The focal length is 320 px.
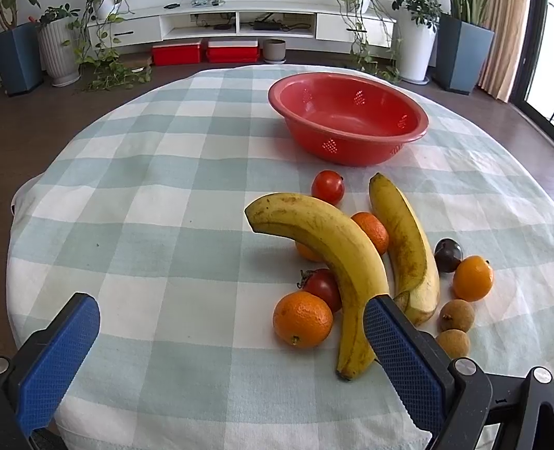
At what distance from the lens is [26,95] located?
172.7 cm

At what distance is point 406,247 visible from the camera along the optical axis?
0.239 meters

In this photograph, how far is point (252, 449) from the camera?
0.496 feet

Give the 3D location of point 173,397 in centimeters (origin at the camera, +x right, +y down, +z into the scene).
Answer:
(-6.0, 10.7, 17.0)

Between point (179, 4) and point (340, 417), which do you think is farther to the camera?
point (179, 4)

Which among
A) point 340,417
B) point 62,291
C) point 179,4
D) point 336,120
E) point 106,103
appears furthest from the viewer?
point 179,4

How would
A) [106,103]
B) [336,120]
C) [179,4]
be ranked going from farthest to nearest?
[179,4]
[106,103]
[336,120]

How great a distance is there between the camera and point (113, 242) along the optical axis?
0.831 ft

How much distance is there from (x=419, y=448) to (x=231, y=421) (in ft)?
0.395

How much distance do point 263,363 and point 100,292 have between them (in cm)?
13.3

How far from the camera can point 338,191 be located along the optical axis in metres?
0.295

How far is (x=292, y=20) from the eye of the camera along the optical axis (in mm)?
1911

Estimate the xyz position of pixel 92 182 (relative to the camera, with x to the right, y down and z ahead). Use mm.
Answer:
(-200, -46, 308)

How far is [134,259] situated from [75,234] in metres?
0.071

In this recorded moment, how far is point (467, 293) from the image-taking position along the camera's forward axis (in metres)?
0.223

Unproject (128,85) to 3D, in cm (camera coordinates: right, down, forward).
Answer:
(-90.6, -87.4, 171.9)

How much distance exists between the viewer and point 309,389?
0.184 metres

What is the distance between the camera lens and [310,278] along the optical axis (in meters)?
0.223

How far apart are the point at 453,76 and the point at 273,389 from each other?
2423 mm

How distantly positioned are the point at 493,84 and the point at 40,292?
9.494ft

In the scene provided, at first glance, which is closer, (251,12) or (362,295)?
(362,295)

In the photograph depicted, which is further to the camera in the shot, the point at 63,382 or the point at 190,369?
the point at 190,369

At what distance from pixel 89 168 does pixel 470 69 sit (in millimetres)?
2471
